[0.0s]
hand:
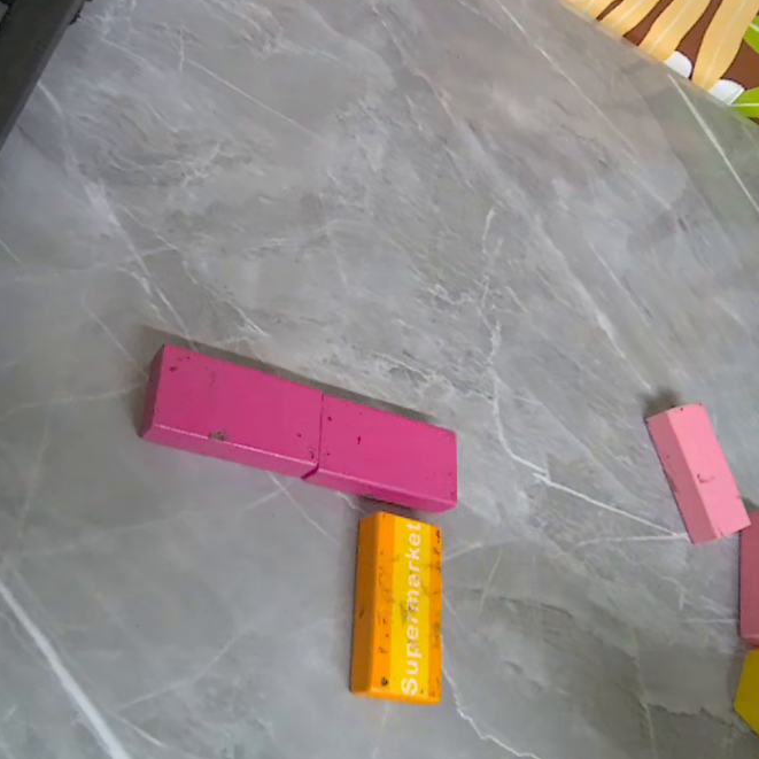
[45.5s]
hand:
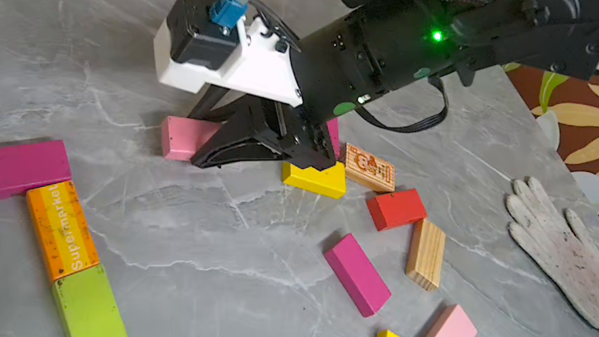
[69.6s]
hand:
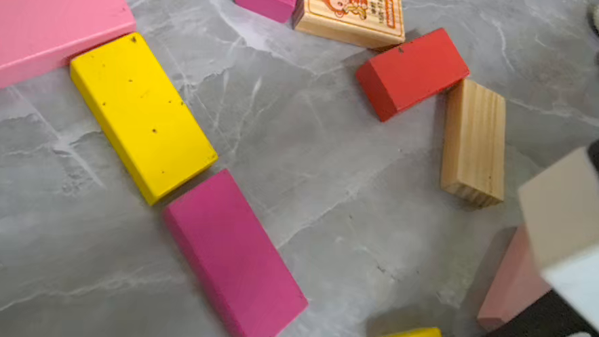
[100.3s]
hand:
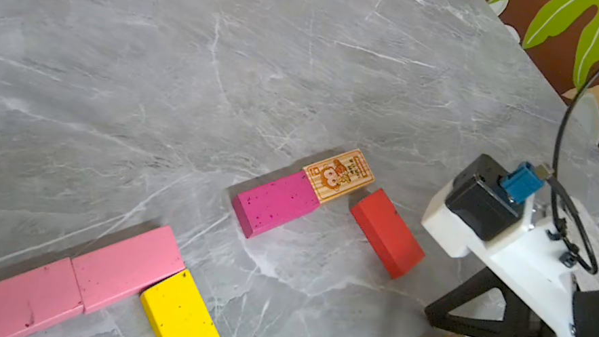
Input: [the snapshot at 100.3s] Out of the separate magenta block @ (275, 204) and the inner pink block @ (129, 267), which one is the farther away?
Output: the separate magenta block
